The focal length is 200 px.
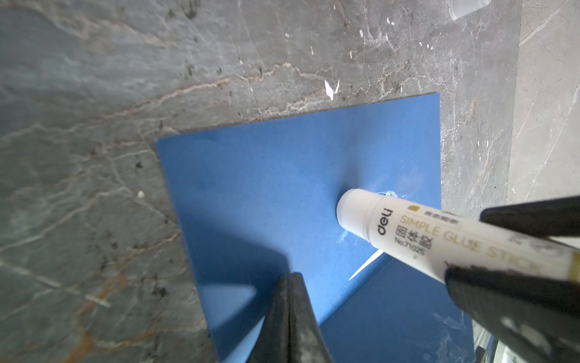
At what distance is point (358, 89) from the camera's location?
4.72 inches

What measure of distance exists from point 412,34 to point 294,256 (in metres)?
0.170

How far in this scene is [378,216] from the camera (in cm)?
9.4

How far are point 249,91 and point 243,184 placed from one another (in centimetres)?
3.5

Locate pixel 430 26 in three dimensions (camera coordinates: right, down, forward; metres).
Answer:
(0.118, -0.113, 0.168)

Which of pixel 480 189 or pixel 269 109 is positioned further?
pixel 480 189

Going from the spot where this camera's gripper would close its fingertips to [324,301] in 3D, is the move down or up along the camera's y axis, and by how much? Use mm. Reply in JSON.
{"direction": "down", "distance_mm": 18}

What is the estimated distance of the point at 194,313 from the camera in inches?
2.96

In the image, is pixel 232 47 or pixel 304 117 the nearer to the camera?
pixel 232 47

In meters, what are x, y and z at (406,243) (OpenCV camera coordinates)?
(0.048, 0.027, 0.082)

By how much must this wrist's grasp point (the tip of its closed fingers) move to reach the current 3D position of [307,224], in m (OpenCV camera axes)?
(0.010, -0.026, 0.009)

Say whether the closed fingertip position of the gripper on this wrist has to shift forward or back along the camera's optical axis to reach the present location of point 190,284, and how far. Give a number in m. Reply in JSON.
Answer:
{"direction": "back", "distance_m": 0.021}

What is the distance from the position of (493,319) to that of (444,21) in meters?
0.223

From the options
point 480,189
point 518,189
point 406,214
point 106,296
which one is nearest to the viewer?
point 106,296

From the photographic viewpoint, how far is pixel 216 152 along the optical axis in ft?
0.247

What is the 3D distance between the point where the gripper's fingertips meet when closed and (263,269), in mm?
15

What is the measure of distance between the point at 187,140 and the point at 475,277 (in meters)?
0.100

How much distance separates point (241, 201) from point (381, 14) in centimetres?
13.7

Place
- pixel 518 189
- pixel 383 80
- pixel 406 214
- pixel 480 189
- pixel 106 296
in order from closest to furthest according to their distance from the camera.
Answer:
1. pixel 106 296
2. pixel 406 214
3. pixel 383 80
4. pixel 480 189
5. pixel 518 189

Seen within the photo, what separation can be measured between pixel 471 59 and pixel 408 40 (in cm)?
15.3

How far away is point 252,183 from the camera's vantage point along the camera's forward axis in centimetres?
8.4

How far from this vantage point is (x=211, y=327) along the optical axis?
0.079 m

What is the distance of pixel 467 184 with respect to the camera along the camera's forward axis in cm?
25.6

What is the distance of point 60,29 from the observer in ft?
0.168

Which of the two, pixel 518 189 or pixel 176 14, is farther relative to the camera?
pixel 518 189

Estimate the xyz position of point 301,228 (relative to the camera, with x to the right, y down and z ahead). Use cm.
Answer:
(0.6, 2.7, 10.1)

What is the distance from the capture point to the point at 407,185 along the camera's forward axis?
0.530 ft
